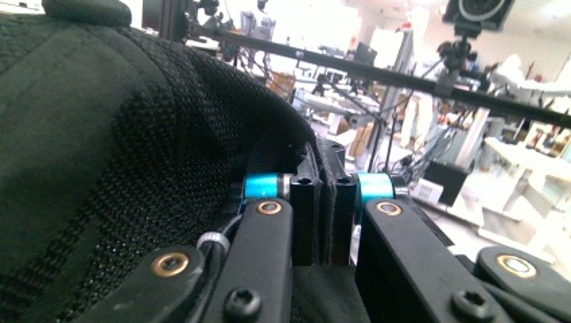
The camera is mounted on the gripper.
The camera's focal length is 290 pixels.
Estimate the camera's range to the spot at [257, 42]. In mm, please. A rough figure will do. 1026 mm
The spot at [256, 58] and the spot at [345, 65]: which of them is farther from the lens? The spot at [256, 58]
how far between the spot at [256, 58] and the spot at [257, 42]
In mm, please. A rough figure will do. 2769 mm
